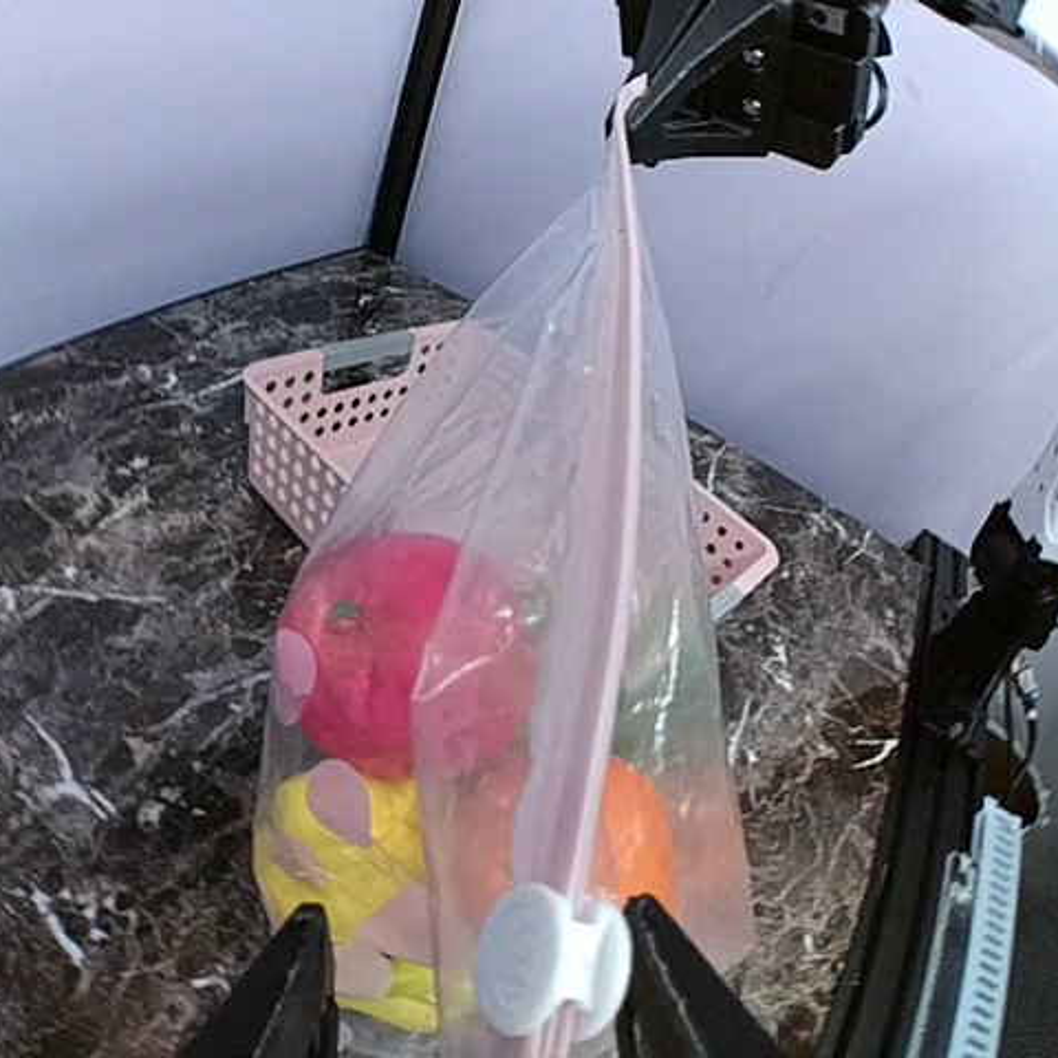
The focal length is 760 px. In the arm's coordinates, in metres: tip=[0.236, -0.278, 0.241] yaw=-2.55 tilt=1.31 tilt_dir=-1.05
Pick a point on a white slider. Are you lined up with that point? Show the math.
White slider: pixel (549, 959)
Where the gripper would land if lowered vertically: (477, 933)
Error right in the image ≈ 0.002 m
Error up in the image ≈ -0.011 m
Image right, in the arm's axes = (cos(yaw), sin(yaw)) = (cos(-2.55), sin(-2.55)) = (-0.830, -0.558)
Image up, in the arm's axes = (-sin(yaw), cos(yaw)) = (0.558, -0.830)
Move = error right × image right + error up × image up = 0.002 × (-0.830, -0.558) + (-0.011) × (0.558, -0.830) = (-0.008, 0.008) m
Target = tip + move = (0.236, -0.278) + (-0.008, 0.008) = (0.228, -0.270) m
Length of the move = √((-0.008)² + 0.008²) = 0.011 m
Lined up (within 0.02 m)? 0.011 < 0.02, so yes
